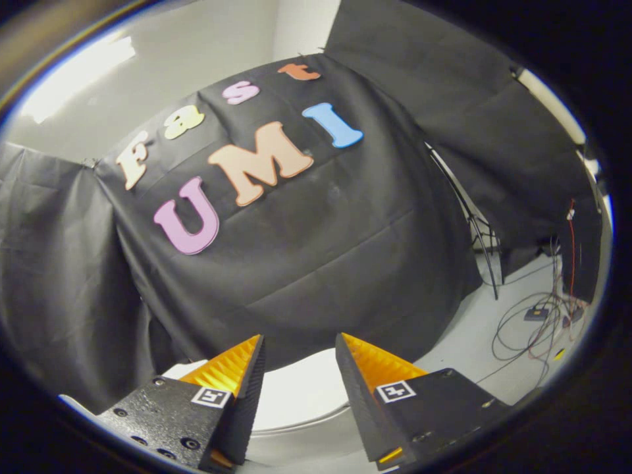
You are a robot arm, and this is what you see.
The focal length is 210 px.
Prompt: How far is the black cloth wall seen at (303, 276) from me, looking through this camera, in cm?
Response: About 69.3 centimeters.

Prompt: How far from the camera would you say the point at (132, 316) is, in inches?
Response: About 19.3 inches.

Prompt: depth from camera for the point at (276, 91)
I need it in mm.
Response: About 764 millimeters.

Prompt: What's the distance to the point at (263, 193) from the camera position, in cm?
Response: About 72.6 centimeters.

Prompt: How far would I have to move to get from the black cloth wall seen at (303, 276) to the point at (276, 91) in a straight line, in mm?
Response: About 960 millimeters.

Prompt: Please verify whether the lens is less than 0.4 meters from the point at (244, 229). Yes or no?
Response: No.

